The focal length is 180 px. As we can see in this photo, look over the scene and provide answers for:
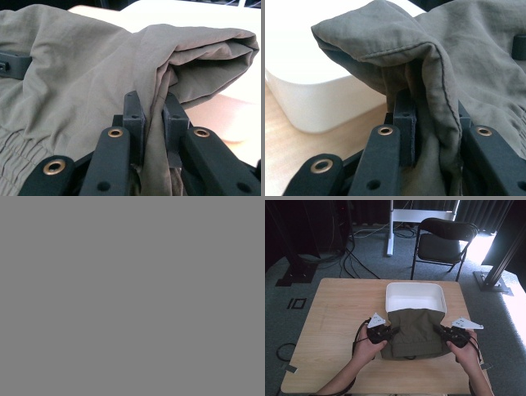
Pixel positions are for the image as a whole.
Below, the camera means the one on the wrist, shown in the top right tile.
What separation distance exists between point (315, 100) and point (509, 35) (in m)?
0.20

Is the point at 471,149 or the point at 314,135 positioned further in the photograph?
the point at 314,135

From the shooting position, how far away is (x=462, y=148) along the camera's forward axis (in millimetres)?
76

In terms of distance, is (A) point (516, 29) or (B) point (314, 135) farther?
(B) point (314, 135)

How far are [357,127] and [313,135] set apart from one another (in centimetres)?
5.4

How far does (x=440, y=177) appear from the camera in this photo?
0.08 metres

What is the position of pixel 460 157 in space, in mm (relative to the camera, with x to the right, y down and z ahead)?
(28, 26, 76)

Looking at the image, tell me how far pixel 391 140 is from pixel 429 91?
0.090 feet

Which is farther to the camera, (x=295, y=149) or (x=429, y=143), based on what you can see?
(x=295, y=149)

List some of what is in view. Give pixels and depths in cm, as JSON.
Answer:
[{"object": "garment", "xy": [439, 122], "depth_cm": 7.7}, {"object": "bin", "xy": [308, 98], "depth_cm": 16.9}]

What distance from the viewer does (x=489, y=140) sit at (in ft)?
0.21

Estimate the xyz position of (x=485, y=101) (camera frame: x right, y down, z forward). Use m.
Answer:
(0.077, 0.002, 0.145)

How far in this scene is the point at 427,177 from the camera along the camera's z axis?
76 millimetres

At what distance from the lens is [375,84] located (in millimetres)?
115

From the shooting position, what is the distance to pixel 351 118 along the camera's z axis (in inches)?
9.47

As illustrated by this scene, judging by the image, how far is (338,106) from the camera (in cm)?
20.1

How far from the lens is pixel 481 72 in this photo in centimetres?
15.7
